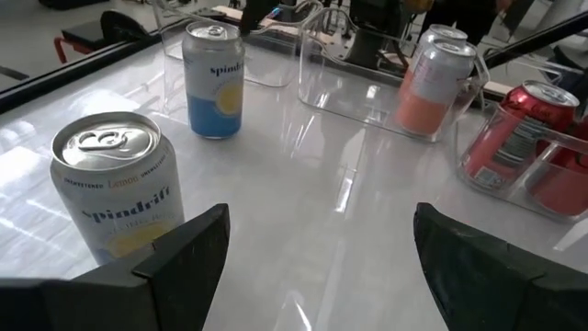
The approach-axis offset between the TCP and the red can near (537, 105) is 20.4 centimeters.
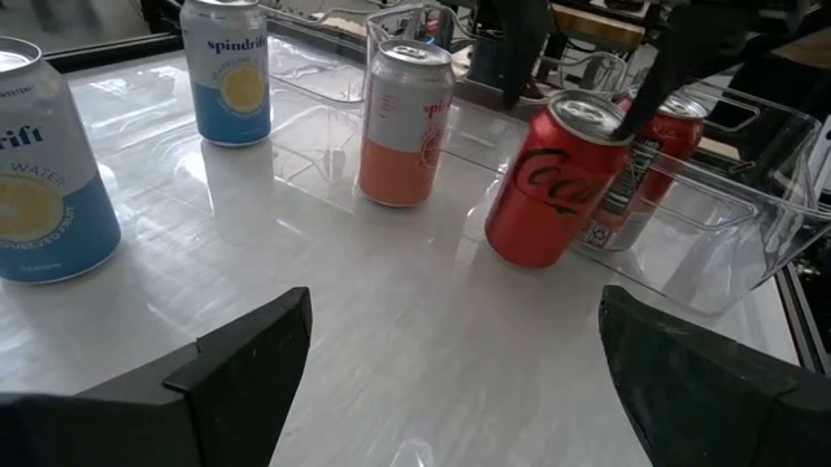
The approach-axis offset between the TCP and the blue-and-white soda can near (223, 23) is 27.0 centimeters.
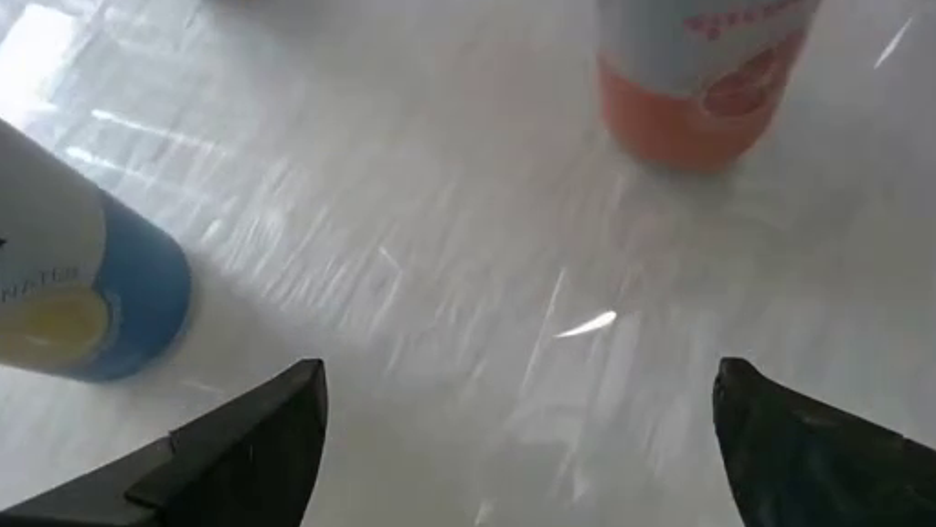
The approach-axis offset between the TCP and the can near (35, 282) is 5.4 centimeters.
